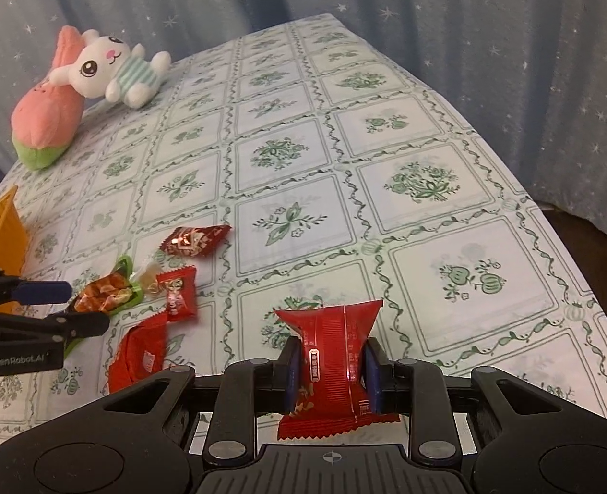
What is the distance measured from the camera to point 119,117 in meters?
0.527

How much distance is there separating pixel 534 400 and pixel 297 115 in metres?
0.337

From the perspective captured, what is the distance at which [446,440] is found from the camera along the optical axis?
2.24 inches

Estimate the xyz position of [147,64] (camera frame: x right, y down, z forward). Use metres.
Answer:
(-0.262, -0.300, 0.498)

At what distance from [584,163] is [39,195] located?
132.9 centimetres

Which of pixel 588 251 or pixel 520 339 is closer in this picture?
pixel 520 339

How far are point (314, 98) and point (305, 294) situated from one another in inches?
9.34

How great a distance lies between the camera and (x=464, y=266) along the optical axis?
19.8cm

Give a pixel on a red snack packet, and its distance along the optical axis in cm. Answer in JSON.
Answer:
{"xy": [332, 351], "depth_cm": 12.6}

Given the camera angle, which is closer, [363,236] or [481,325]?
[481,325]

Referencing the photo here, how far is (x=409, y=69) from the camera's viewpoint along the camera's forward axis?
2.394ft

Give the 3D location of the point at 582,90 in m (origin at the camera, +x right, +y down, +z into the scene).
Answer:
(0.732, -0.434, 0.676)

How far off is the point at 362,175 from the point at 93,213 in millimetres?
295

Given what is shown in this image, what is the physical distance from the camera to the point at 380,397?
92 millimetres

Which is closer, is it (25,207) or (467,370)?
(467,370)

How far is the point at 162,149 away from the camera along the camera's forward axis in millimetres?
386

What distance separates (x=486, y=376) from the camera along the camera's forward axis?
78 mm

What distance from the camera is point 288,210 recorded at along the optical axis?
0.883 ft
